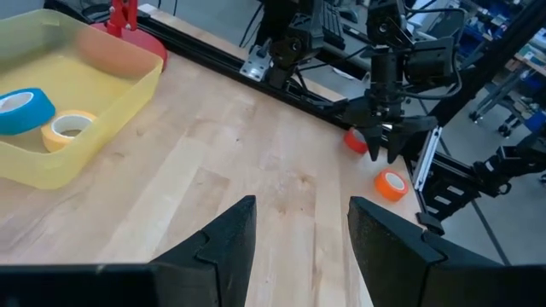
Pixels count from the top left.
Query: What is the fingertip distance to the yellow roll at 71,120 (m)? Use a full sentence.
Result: The yellow roll at 71,120 sits 0.357 m from the gripper's fingertips.
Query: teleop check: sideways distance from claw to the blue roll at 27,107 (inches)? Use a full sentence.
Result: Relative to the jaws, the side-to-side position of the blue roll at 27,107 is 11.2 in left.
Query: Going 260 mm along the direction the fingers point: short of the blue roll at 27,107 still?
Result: No.
